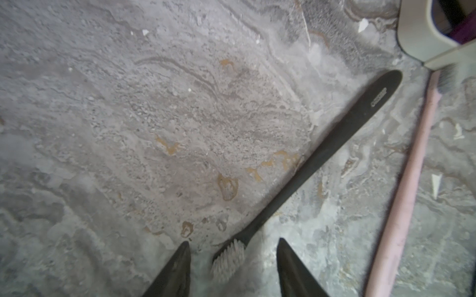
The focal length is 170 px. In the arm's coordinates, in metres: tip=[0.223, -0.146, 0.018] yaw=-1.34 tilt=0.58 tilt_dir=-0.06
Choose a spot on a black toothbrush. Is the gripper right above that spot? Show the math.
Black toothbrush: at (228, 258)
Going straight down, the gripper lands at: (233, 246)
Error right in the picture: about -0.003 m
Error up in the picture: about -0.004 m
Picture right, in the arm's axes = (cos(yaw), sin(yaw)) = (cos(-1.34), sin(-1.34)) = (0.229, -0.973)
Picture up, in the arm's axes = (-sin(yaw), cos(yaw)) = (0.973, 0.229)
Move = error right * picture right + error up * picture up = -0.003 * (0.229, -0.973) + (-0.004) * (0.973, 0.229) = (-0.005, 0.002) m
Goal = tip + move = (0.223, -0.146) + (-0.005, 0.002) = (0.218, -0.144) m
Distance to move = sqrt((-0.005)^2 + 0.002^2) = 0.005 m
Lined up (within 0.02 m)? 0.005 < 0.02, so yes
